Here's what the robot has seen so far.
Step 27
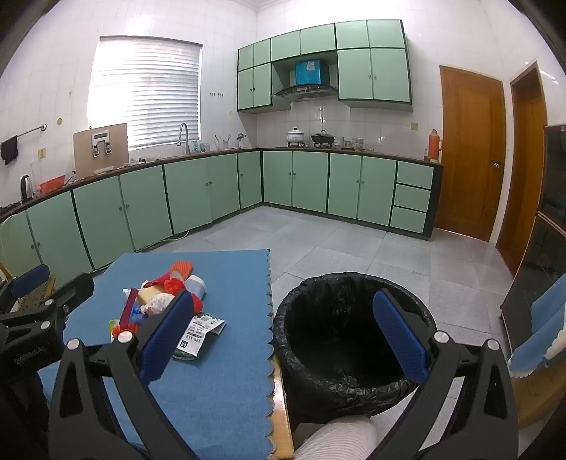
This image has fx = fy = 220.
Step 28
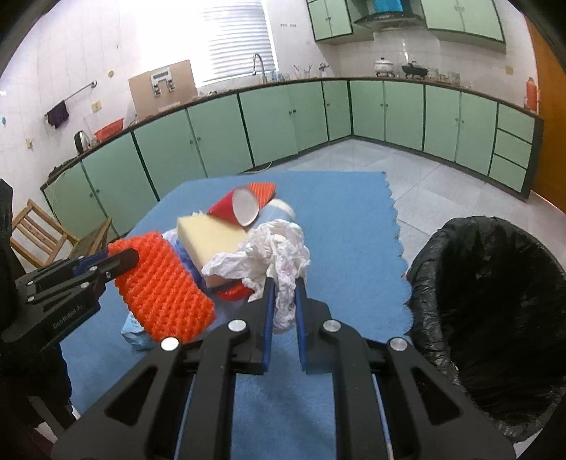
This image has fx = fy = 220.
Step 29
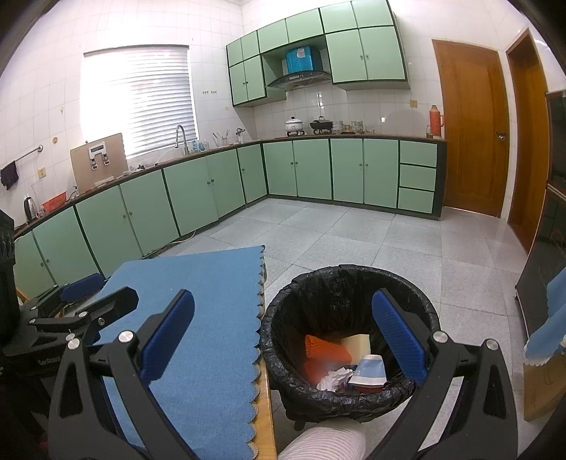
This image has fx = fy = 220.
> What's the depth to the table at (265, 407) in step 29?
0.8 feet.
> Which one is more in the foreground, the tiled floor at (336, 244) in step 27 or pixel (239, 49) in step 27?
The tiled floor at (336, 244) in step 27.
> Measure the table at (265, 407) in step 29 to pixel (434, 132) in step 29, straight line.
7.4 feet.
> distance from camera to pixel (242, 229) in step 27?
7.1 feet.
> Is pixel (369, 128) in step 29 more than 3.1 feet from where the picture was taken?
Yes.
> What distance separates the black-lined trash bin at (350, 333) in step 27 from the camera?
1.7 feet.
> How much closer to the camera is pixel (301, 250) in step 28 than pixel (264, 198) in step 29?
8.9 feet.
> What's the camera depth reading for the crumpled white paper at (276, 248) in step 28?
0.4 feet.
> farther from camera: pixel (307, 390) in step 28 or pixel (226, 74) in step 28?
Pixel (226, 74) in step 28.
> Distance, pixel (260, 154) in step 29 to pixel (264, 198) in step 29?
1.9 feet.
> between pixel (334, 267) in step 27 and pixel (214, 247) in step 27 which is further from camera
Pixel (214, 247) in step 27.
